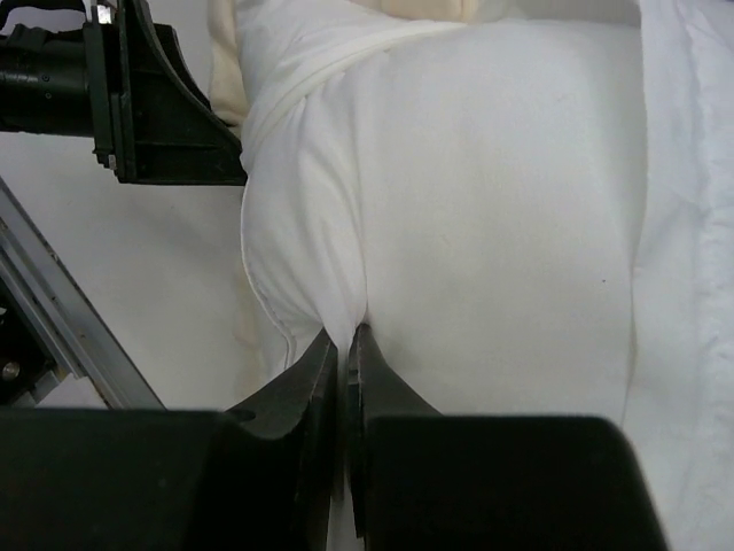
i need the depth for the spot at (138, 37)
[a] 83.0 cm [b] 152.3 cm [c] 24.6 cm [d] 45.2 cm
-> [c] 24.6 cm
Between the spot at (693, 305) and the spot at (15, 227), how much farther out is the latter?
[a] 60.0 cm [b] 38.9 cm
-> [b] 38.9 cm
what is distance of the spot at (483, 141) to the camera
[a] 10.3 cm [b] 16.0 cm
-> [b] 16.0 cm
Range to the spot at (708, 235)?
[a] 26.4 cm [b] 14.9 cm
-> [b] 14.9 cm
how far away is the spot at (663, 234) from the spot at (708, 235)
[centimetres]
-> 1.5 cm
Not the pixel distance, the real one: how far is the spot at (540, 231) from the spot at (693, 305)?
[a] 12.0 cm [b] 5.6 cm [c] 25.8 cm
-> [b] 5.6 cm
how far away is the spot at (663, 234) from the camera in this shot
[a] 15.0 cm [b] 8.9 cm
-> [a] 15.0 cm
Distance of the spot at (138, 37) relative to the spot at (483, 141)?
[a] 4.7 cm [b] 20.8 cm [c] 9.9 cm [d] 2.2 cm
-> [b] 20.8 cm
